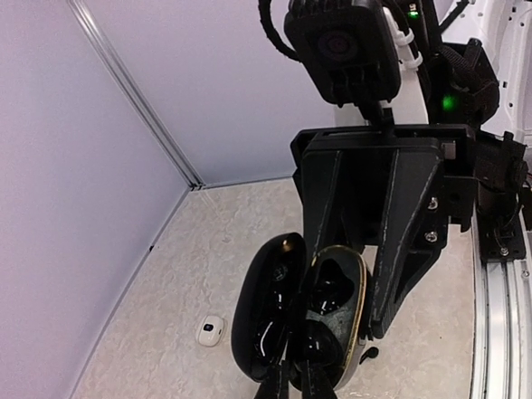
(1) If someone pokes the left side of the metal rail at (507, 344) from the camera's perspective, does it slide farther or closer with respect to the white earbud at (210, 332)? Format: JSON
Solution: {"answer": "farther"}
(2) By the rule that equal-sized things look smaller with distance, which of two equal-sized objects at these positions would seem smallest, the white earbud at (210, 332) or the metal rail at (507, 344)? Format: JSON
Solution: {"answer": "the white earbud"}
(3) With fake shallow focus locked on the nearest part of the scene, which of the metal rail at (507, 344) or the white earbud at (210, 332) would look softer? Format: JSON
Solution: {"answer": "the white earbud"}
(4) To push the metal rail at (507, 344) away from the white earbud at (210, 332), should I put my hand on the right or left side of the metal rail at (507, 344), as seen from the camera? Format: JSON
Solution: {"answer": "left"}
